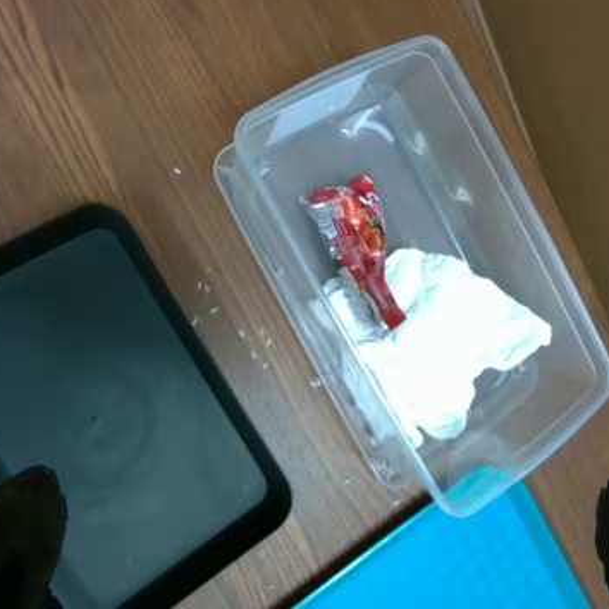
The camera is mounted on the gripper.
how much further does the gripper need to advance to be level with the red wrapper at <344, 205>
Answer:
38.7 centimeters
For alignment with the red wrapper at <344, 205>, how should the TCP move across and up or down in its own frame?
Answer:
0.8 centimeters right; 6.4 centimeters down
